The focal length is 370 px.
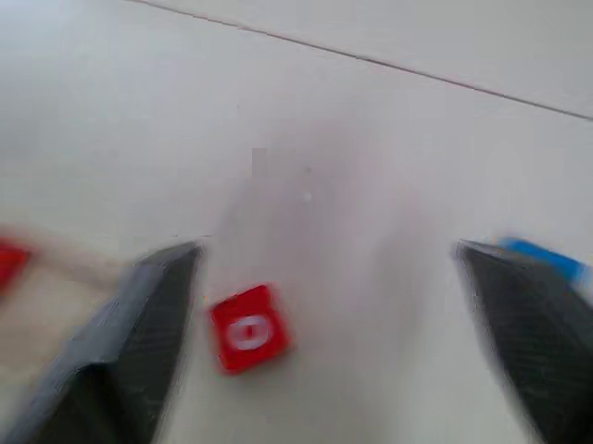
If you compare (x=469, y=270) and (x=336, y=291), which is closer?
(x=469, y=270)

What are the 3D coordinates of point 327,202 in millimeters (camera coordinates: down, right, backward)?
(-10, 17, -179)

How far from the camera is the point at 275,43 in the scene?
22.6 centimetres

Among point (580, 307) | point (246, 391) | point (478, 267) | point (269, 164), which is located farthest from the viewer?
point (269, 164)

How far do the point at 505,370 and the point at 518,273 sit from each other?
0.88 inches

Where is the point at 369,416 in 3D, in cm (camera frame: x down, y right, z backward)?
(7.1, 2.8, -13.1)

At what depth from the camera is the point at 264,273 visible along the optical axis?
16.2 cm

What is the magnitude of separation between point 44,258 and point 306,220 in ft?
0.427

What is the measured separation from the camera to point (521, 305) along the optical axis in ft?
0.238

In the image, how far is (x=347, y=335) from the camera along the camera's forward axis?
14.8 centimetres

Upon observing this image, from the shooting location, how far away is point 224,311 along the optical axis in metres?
0.153

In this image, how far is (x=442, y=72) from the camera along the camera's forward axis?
0.720 ft

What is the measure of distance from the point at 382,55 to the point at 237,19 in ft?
0.320

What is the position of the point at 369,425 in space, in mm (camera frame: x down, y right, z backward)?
(73, 28, -130)

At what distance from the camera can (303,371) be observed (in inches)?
5.59

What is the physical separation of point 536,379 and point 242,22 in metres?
0.245

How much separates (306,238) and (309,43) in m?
0.133

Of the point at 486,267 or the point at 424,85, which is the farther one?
the point at 424,85

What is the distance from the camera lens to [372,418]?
130 mm

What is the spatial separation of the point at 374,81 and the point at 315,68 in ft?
0.118

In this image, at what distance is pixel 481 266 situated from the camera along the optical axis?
3.51 inches

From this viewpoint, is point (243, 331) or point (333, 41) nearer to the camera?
point (243, 331)

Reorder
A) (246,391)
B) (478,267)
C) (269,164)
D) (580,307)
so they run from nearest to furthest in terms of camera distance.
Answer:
1. (580,307)
2. (478,267)
3. (246,391)
4. (269,164)
